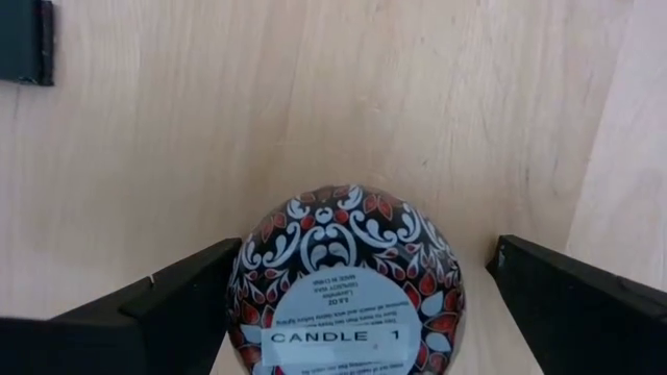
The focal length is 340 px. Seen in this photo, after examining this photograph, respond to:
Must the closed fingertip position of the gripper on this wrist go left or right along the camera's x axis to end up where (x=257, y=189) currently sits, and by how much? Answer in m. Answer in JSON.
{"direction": "left", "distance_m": 0.029}

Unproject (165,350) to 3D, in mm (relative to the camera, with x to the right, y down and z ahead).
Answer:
(-33, 31, 66)

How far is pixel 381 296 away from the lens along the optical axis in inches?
2.83

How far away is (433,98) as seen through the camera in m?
0.077

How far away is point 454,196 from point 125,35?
82mm

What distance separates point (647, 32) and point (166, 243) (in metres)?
0.122

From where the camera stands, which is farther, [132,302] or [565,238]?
[565,238]

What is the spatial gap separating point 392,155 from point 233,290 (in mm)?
48

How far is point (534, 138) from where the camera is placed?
8.0 cm

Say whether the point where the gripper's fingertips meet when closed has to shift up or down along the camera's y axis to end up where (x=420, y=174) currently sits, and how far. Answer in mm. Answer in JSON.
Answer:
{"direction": "up", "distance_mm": 22}

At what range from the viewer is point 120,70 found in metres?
0.073

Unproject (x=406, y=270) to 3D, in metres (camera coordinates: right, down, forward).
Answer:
(0.015, 0.017, 0.072)

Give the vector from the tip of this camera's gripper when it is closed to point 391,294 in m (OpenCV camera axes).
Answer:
(0.001, 0.003, -0.037)

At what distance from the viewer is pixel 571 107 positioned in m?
0.079

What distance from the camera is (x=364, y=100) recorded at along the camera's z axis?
76 mm

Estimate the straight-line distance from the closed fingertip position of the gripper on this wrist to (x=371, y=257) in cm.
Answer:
3.8

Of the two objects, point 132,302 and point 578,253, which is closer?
point 132,302

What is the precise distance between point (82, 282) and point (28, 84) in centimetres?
4.7

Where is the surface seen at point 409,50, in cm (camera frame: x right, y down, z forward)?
(1.6, -3.1, 7.5)

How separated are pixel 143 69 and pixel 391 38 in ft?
0.178

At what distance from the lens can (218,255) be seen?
0.265 feet

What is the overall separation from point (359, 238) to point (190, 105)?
0.047 metres

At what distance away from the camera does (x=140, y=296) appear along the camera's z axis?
0.215 ft

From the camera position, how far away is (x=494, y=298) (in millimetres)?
90
